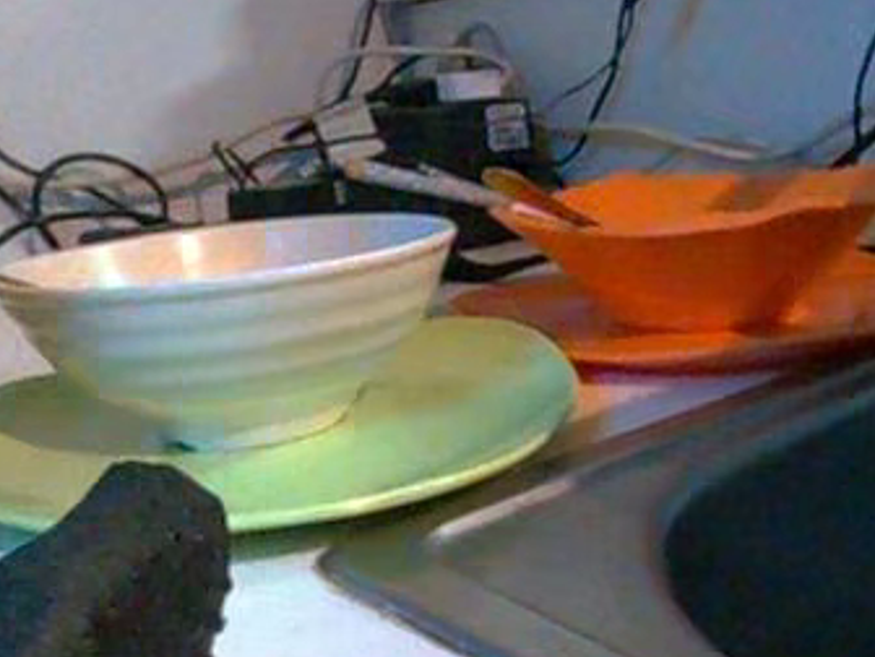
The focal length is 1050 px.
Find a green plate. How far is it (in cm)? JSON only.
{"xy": [472, 394], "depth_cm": 37.1}
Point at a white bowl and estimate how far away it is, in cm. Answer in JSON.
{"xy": [240, 335], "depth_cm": 30.5}
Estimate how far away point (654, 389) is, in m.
0.396
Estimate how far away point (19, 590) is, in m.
0.073
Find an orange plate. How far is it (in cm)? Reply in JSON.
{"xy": [865, 303], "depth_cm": 45.2}
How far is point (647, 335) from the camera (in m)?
0.464
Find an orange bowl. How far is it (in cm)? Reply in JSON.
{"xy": [720, 269], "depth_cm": 42.7}
